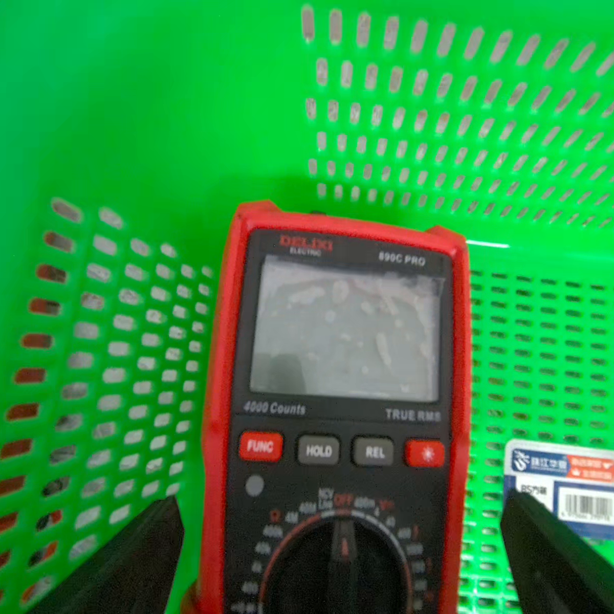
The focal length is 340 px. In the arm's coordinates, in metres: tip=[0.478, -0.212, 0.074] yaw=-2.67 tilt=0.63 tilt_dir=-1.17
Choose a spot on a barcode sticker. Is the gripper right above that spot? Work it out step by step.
Barcode sticker: at (566, 495)
Spot straight below the gripper: (341, 508)
Error right in the image ≈ 0.099 m
Error up in the image ≈ -0.013 m (measured parallel to the ground, though from here the point appears above the landing spot)
Image right, in the arm's axes = (cos(yaw), sin(yaw)) = (cos(-2.67), sin(-2.67)) = (-0.891, -0.454)
Image up, in the arm's axes = (-sin(yaw), cos(yaw)) = (0.454, -0.891)
Move = error right × image right + error up × image up = 0.099 × (-0.891, -0.454) + (-0.013) × (0.454, -0.891) = (-0.094, -0.033) m
New position = tip + move = (0.478, -0.212) + (-0.094, -0.033) = (0.384, -0.245) m
Length of the move = √((-0.094)² + (-0.033)²) = 0.100 m
Lined up (within 0.02 m)? 0.100 ≥ 0.02, so no
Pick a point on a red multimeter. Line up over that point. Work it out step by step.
Red multimeter: at (337, 329)
Spot straight below the gripper: (341, 508)
Error right in the image ≈ -0.001 m
Error up in the image ≈ 0.047 m
Image right, in the arm's axes = (cos(yaw), sin(yaw)) = (cos(-2.67), sin(-2.67)) = (-0.891, -0.454)
Image up, in the arm's axes = (-sin(yaw), cos(yaw)) = (0.454, -0.891)
Move = error right × image right + error up × image up = -0.001 × (-0.891, -0.454) + 0.047 × (0.454, -0.891) = (0.022, -0.041) m
New position = tip + move = (0.478, -0.212) + (0.022, -0.041) = (0.500, -0.253) m
Length of the move = √(0.022² + (-0.041)²) = 0.047 m
Lined up before the move (within 0.02 m)? 0.047 ≥ 0.02, so no
